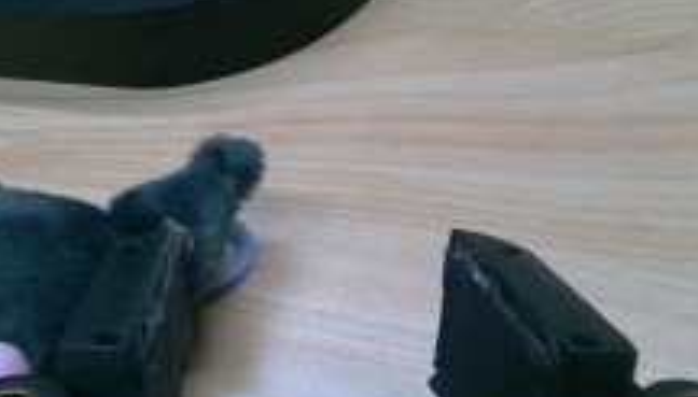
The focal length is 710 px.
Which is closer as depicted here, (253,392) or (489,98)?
(253,392)

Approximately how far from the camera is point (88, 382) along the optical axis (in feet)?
0.223

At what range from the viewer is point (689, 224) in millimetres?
174

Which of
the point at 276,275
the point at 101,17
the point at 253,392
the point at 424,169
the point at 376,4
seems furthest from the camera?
the point at 376,4

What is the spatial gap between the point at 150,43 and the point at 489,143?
0.112 meters

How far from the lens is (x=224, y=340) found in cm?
16.5

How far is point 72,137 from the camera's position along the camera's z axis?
22.7 centimetres

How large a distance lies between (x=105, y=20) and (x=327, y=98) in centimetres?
7.6

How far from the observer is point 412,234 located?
0.182 metres

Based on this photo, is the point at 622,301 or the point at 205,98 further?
the point at 205,98

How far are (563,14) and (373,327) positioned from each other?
130 mm

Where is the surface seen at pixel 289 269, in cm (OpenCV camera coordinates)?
(-1.6, 1.8, 17.8)

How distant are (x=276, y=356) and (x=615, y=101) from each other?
0.119m

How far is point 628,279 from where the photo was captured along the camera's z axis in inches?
6.51

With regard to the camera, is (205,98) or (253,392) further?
(205,98)

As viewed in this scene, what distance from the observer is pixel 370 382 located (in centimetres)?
15.3

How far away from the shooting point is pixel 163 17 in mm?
220

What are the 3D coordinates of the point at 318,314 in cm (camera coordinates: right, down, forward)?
(-0.8, 2.8, 16.7)

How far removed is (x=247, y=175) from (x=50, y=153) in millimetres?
91

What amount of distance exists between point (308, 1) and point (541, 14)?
74mm

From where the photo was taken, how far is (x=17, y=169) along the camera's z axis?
0.720 feet

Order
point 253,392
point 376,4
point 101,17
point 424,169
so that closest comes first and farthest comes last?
1. point 253,392
2. point 424,169
3. point 101,17
4. point 376,4

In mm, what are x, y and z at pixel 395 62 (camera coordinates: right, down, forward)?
(14, -43, 232)
